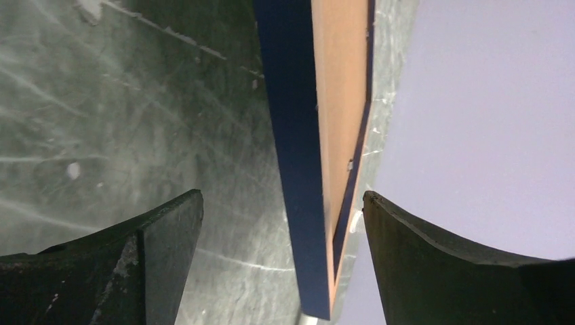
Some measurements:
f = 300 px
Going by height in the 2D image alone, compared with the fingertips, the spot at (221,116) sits higher.
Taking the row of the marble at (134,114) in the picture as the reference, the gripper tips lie below it.
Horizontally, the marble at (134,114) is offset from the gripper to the left.
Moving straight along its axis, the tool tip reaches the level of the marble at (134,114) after 0.044 m.
